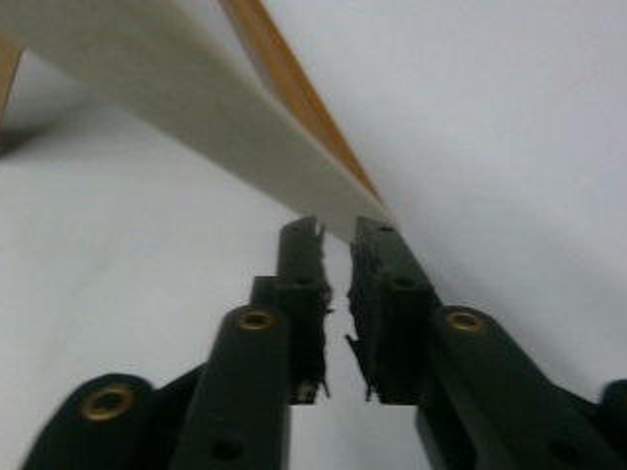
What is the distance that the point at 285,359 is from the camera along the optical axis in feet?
0.208

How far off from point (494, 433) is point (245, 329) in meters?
0.038

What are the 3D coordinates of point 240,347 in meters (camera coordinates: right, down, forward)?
(-0.011, 0.017, 0.066)

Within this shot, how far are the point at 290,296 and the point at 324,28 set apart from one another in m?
0.202

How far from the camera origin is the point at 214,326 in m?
0.165

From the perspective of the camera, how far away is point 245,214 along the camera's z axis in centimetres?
18.7

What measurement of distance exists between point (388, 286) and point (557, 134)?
0.158m

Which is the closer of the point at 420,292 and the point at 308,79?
the point at 420,292

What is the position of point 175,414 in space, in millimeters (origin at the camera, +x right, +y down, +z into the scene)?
(-20, 26, 62)

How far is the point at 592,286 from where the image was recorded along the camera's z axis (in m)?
0.160

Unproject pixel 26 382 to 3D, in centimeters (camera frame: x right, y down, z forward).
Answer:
(-11.3, 5.8, 16.1)

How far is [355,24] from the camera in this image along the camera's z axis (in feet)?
0.771

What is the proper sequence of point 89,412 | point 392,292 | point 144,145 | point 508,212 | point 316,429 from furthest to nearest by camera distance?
1. point 144,145
2. point 508,212
3. point 316,429
4. point 392,292
5. point 89,412

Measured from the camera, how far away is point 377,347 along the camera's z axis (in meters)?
0.078

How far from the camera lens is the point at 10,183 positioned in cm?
20.7

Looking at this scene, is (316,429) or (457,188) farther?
(457,188)

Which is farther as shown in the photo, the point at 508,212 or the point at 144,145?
the point at 144,145

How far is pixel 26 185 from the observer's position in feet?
0.674

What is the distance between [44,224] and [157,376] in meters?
0.097

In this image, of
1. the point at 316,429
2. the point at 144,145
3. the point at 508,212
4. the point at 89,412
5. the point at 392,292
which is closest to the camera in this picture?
the point at 89,412

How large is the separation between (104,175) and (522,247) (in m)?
0.190

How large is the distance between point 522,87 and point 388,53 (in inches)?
2.62

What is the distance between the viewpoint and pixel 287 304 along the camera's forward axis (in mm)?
79
